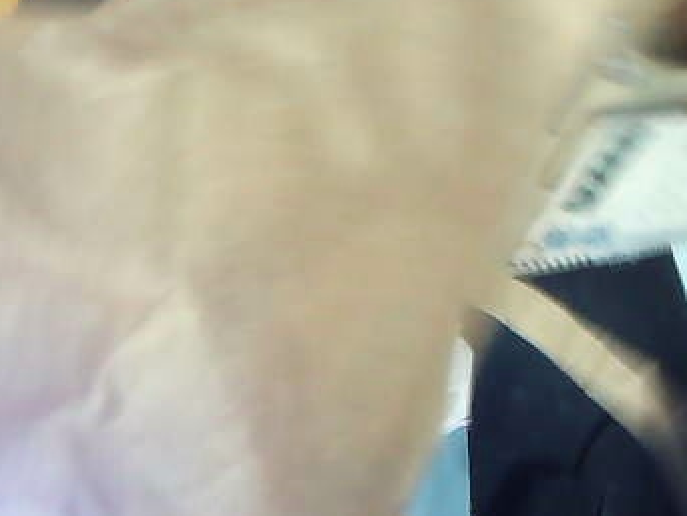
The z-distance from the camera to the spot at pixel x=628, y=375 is 48 cm.
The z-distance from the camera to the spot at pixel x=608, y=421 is 47 cm.
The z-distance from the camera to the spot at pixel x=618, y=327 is 48 cm.
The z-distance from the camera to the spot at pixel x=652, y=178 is 40 cm.
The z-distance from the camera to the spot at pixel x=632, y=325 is 48 cm.
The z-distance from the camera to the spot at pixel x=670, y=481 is 48 cm.
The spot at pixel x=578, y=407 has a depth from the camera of 47 cm.
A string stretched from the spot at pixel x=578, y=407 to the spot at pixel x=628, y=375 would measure 3 cm.
